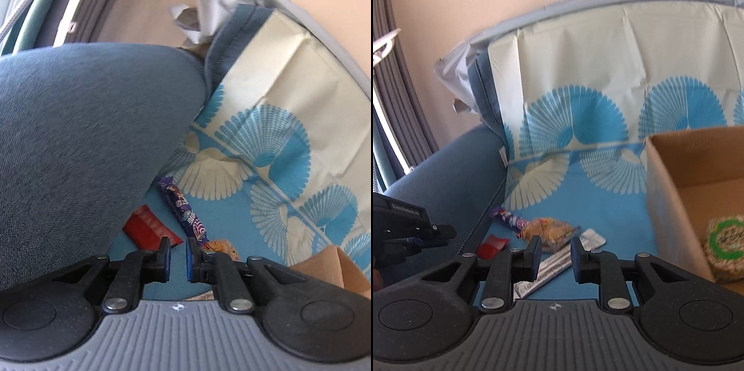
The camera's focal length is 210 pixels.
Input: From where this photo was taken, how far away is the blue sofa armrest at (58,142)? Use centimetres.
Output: 9.3 cm.
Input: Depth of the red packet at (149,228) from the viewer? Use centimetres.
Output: 28.0 cm.
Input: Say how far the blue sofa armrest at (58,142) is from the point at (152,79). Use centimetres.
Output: 15.4 cm.
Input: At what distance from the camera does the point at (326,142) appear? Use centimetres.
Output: 44.7 cm.
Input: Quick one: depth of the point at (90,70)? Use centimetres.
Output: 13.7 cm.
